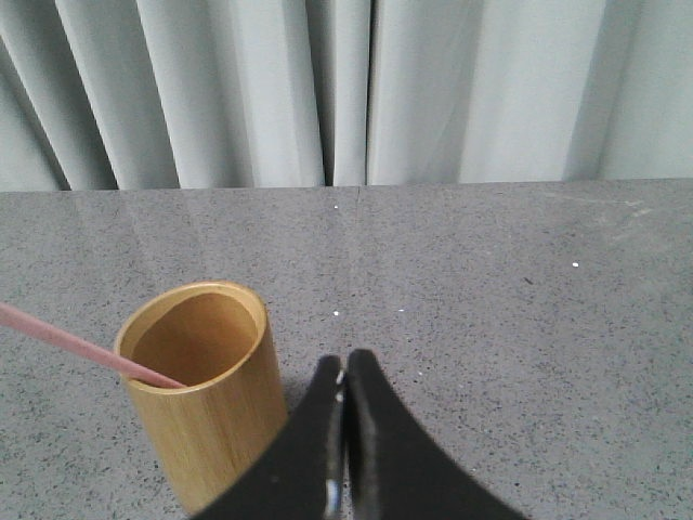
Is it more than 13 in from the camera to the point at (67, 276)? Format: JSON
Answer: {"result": true}
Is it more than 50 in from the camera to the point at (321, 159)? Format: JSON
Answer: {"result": false}
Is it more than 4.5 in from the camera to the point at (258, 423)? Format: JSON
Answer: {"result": true}
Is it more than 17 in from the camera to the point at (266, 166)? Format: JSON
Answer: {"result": true}
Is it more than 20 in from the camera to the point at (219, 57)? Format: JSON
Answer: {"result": true}
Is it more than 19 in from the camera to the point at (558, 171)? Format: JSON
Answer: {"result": true}
